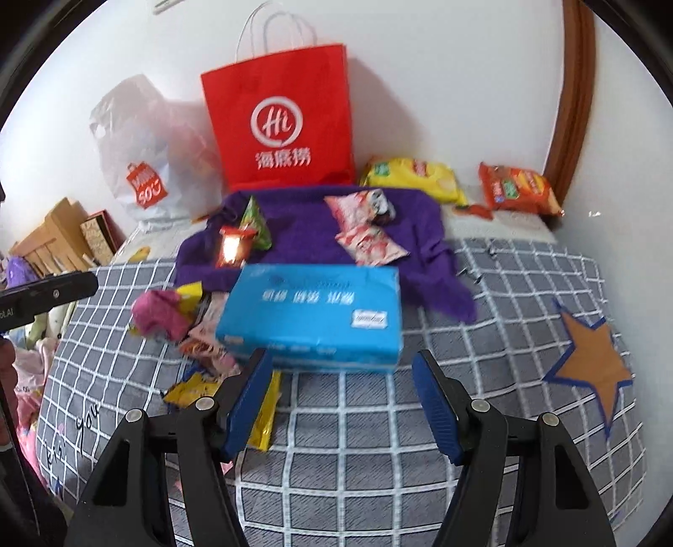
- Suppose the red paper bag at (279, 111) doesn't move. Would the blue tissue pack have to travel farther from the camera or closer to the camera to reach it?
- Farther
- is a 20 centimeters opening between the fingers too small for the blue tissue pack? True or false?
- False
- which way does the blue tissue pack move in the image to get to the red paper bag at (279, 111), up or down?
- Up
